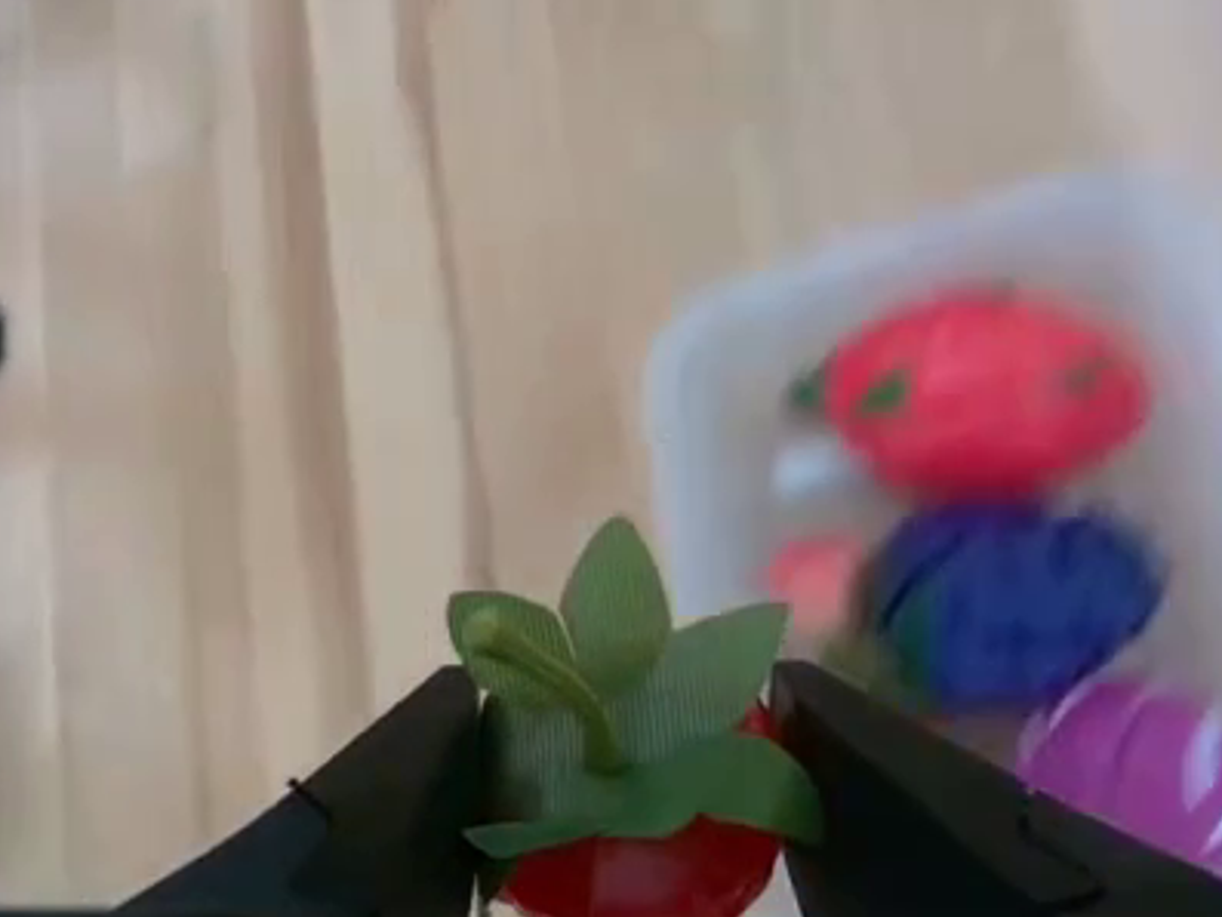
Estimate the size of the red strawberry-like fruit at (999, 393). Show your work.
Physical size ≈ 6.8 cm
Endpoints: (823, 393), (1146, 393)
Size in the image = 1146 - 823 = 323 px
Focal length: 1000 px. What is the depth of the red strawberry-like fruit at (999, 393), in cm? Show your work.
Distance from the camera = focal length · physical size / size in the image = 1000 · 6.8 / 323 = 21.1 cm
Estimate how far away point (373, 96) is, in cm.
35.1
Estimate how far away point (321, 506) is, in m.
0.336
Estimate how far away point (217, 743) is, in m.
0.341
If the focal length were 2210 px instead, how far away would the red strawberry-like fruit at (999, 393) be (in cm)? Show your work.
Distance from the camera = focal length · physical size / size in the image = 2210 · 6.8 / 323 = 46.5 cm
